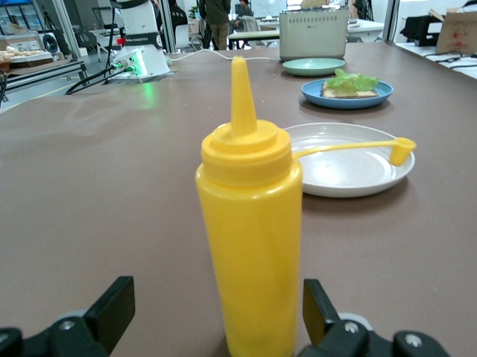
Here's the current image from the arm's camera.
**Question:** how much do i slide the jaws over and up or down so they're lined up on the yellow squeeze bottle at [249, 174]
A: 1.4 cm to the right and 6.8 cm down
B: 1.4 cm to the right and 6.8 cm up
**Answer:** B

**Question:** Find the distance between the yellow squeeze bottle and the camera.
A: 22.6 cm
B: 10.4 cm
**Answer:** B

